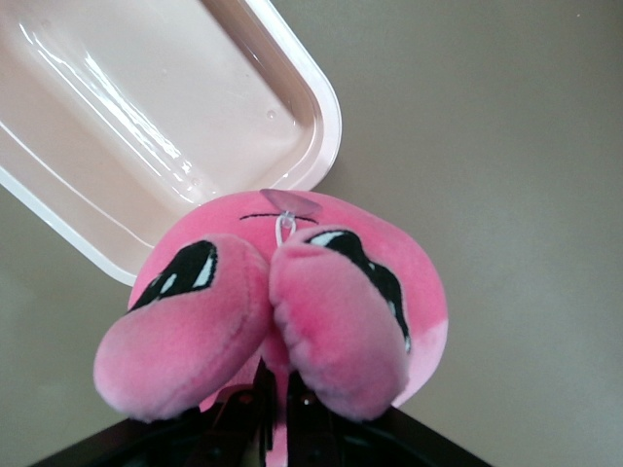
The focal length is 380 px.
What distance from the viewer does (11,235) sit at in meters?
0.449

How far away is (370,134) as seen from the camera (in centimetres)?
41.8

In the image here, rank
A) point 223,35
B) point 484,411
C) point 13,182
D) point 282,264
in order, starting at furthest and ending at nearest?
point 484,411, point 223,35, point 13,182, point 282,264

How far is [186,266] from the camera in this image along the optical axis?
0.376 feet

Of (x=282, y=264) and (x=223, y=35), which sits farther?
(x=223, y=35)

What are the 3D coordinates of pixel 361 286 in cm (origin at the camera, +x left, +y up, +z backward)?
(-1.3, -1.4, -10.6)

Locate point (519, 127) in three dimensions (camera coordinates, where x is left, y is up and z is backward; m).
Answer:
(-0.231, 0.120, -0.420)

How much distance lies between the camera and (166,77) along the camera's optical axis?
0.389 meters

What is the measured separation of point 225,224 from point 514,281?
45.0 centimetres

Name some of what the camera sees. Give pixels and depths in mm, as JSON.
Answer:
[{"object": "toy", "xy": [321, 302], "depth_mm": 102}]

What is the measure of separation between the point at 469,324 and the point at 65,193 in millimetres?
495

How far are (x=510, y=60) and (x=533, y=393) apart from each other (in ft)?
1.551

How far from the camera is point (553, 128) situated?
421 millimetres

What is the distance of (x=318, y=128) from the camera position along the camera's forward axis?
0.295 meters

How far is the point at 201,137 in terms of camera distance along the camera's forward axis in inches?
16.14

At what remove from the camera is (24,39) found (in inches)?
14.66

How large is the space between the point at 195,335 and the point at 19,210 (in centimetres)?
47.0

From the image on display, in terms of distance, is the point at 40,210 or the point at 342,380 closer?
the point at 342,380
